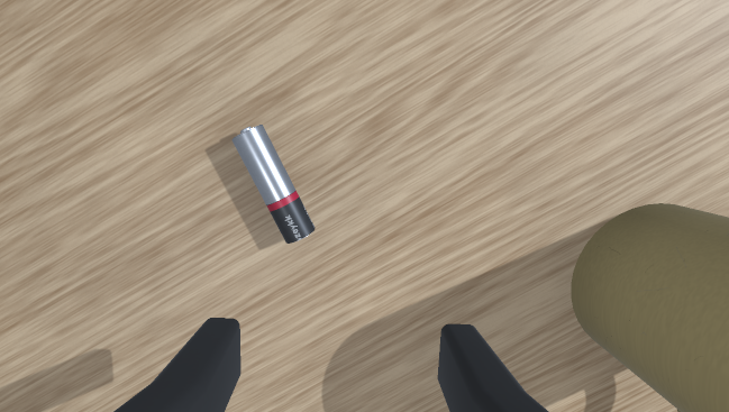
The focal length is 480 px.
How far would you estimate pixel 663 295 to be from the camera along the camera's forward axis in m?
0.172

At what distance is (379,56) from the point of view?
0.205 meters

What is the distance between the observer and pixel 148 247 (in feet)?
0.692

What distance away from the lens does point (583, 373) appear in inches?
9.40

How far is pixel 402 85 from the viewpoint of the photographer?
0.208m

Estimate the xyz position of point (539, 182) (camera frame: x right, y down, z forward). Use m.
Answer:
(0.079, -0.010, 0.220)

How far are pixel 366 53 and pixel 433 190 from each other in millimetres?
66

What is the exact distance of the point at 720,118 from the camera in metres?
0.221

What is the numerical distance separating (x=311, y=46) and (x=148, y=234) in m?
0.109

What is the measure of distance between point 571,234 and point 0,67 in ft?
0.845

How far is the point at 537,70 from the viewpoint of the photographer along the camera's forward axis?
0.211m

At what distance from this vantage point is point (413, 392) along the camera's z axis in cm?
23.4

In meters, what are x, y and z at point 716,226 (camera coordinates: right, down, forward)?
(0.130, 0.008, 0.183)

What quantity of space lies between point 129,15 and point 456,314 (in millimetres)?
193
